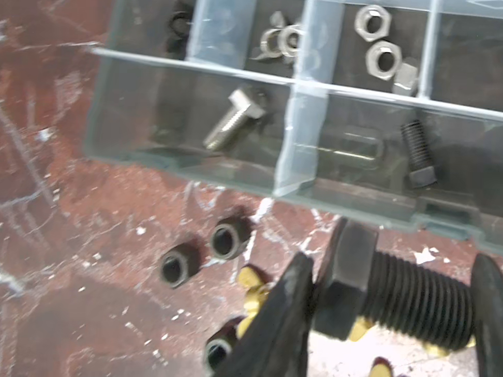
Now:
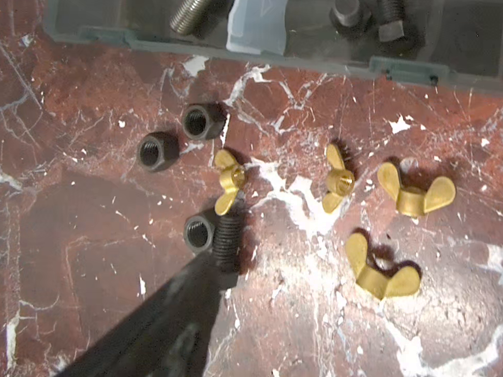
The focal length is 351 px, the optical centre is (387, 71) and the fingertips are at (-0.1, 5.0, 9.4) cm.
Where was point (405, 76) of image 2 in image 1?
[440, 232]
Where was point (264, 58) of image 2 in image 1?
[302, 195]
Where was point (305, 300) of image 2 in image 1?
out of view
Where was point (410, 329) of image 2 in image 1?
out of view
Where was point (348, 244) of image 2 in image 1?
[371, 375]
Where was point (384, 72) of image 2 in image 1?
[420, 226]
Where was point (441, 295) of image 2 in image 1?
out of view
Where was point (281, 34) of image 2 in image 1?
[314, 160]
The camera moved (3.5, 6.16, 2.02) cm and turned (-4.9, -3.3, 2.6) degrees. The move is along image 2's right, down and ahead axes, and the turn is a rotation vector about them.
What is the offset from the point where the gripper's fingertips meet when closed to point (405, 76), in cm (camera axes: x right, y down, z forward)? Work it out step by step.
Match in image 1: (440, 232)
Lens distortion: small, but non-square pixels can throw off triangulation
Depth ≈ 17.4 cm
Right of the camera = (x − centre x) × depth ÷ focal length = (405 − 387) × 17.4 ÷ 351 = 0.9 cm
Down from the camera = (y − centre y) × depth ÷ focal length = (76 − 71) × 17.4 ÷ 351 = 0.2 cm
Offset = (right, down, depth) − fingertips = (0.9, 0.2, 17.4) − (-0.1, 5.0, 9.4) = (1.0, -4.8, 8.0) cm
Between the fingers? no
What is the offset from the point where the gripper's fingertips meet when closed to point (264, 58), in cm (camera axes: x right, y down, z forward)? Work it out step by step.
Match in image 1: (302, 195)
Lens distortion: small
With the camera's turn undone = (302, 195) rotated by (4.9, 3.3, -2.6) degrees = (330, 164)
Shift in y = 164 − 58 = 106 px
Pixels from centre = 164 − 71 = 93 px
Depth = (focal length × move down − pixels from centre × move ahead) ÷ shift = (351 × 6.16 − 93 × 2.02) ÷ 106 = (2162.16 − 187.86) ÷ 106 = 1974.3 ÷ 106 = 18.6 cm
Right of the camera = (x − centre x) × depth ÷ focal length = (264 − 387) × 18.6 ÷ 351 = -6.5 cm
Down from the camera = (y − centre y) × depth ÷ focal length = (58 − 71) × 18.6 ÷ 351 = -0.7 cm
Offset = (right, down, depth) − fingertips = (-6.5, -0.7, 18.6) − (-0.1, 5.0, 9.4) = (-6.4, -5.7, 9.2) cm
Between the fingers? no
